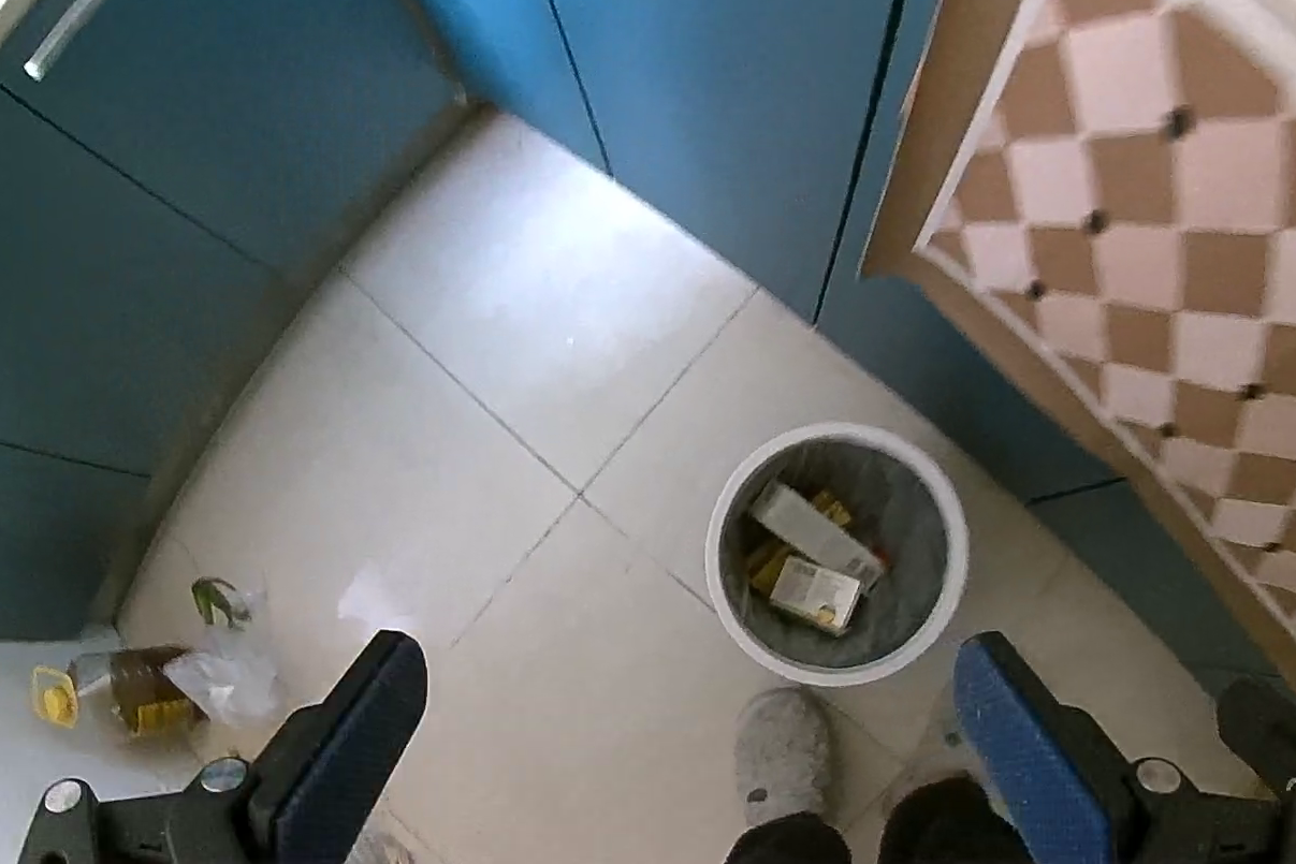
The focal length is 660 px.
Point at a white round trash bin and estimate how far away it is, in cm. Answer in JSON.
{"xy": [940, 599], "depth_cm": 57.3}
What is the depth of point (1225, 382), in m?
0.250
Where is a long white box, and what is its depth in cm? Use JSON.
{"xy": [811, 524], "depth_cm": 66.3}
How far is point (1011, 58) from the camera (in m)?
0.223
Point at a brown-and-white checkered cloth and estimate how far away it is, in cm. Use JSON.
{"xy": [1219, 234], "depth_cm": 19.9}
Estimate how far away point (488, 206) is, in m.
0.959
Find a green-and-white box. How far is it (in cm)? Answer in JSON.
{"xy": [816, 594], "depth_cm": 68.6}
